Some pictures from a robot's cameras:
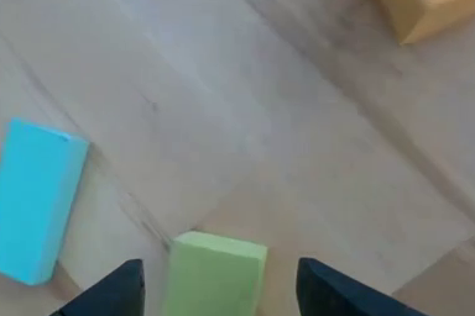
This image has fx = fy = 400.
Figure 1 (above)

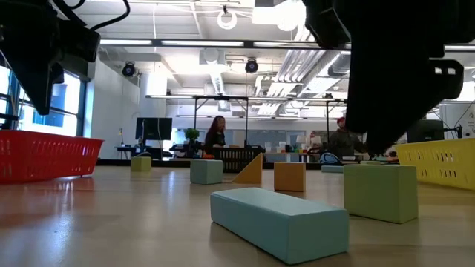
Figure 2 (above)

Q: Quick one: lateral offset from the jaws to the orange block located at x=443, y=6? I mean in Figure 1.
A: Right by 5.9 centimetres.
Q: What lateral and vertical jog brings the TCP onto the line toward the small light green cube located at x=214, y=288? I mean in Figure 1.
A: Left by 0.2 centimetres; down by 1.3 centimetres.
